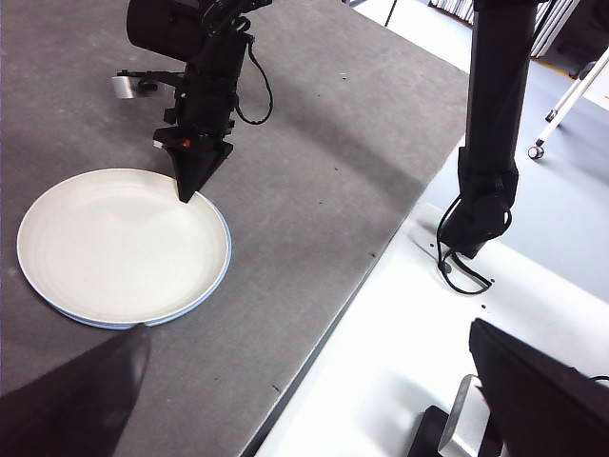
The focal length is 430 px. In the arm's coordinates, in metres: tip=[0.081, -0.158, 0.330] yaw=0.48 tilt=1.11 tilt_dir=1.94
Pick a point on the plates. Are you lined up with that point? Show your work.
Plates: at (123, 248)
Going straight down, the gripper lands: below the image
Gap right in the image ≈ -0.154 m
Gap up in the image ≈ 0.250 m
Image right, in the arm's axes = (cos(yaw), sin(yaw)) = (cos(0.48), sin(0.48)) = (0.887, 0.462)
Image up, in the arm's axes = (-sin(yaw), cos(yaw)) = (-0.462, 0.887)
Move = gap right × image right + gap up × image up = -0.154 × (0.887, 0.462) + 0.250 × (-0.462, 0.887) = (-0.252, 0.151) m
New position = tip + move = (0.081, -0.158) + (-0.252, 0.151) = (-0.171, -0.007) m
Length of the move = √((-0.252)² + 0.151²) = 0.294 m
Lined up (within 0.02 m)? 0.294 ≥ 0.02, so no
